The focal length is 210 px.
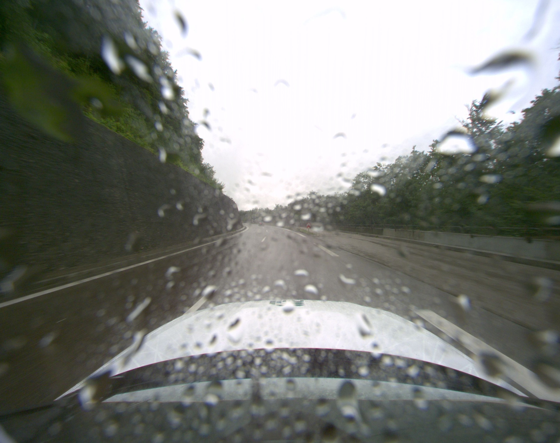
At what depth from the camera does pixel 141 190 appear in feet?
38.5

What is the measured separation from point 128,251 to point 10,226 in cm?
402

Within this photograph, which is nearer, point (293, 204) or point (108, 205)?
point (108, 205)

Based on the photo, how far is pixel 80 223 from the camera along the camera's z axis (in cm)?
764

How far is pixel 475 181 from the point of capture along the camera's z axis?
20.1m

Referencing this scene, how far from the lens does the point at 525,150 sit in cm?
2089

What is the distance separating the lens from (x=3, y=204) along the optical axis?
5.66 meters

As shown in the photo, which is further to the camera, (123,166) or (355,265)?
(123,166)

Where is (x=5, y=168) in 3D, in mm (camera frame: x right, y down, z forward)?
(-7871, -1447, 5914)

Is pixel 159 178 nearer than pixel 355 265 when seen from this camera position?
No

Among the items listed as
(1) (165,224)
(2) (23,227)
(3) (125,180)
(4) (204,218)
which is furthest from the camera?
(4) (204,218)

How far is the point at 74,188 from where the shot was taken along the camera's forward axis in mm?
7806

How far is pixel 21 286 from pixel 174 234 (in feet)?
29.8

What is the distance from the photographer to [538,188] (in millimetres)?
15205

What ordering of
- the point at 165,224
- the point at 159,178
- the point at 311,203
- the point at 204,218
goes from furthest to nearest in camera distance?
the point at 311,203 → the point at 204,218 → the point at 159,178 → the point at 165,224

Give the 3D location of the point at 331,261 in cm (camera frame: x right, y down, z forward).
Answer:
(177, 152, 785)

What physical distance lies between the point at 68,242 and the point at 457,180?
30.1 m

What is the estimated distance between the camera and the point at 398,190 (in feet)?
95.3

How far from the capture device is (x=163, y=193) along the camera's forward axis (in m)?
13.9

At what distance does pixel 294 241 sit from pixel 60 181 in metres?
21.8

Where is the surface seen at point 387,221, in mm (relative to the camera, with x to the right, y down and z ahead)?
(15224, 231, 30831)

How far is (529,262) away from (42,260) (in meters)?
16.2

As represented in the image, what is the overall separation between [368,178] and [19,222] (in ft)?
199
